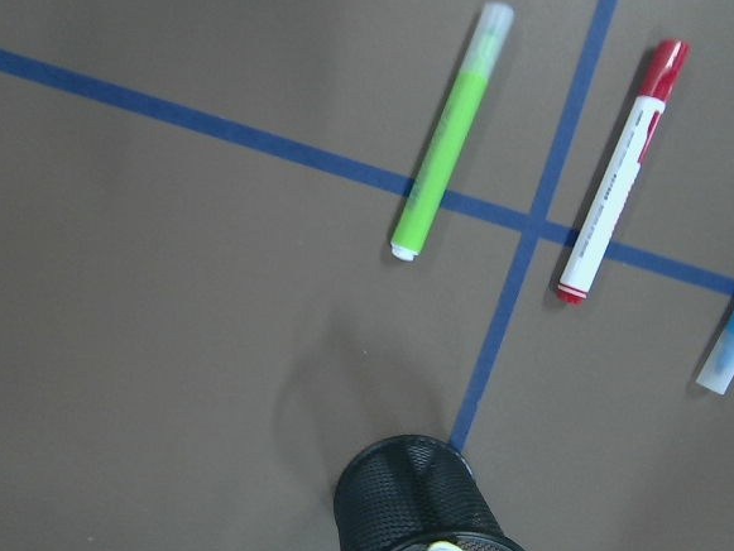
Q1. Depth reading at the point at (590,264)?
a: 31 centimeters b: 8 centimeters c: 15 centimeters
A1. a

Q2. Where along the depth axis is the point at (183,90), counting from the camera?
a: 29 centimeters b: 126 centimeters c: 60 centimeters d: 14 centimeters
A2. a

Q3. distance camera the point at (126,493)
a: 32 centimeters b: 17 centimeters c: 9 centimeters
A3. a

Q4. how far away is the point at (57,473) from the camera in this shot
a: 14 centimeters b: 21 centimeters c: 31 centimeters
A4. c

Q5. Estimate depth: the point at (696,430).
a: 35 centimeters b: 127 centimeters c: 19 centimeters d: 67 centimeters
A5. a

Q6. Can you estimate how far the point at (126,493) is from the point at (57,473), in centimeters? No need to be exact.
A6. 4 centimeters

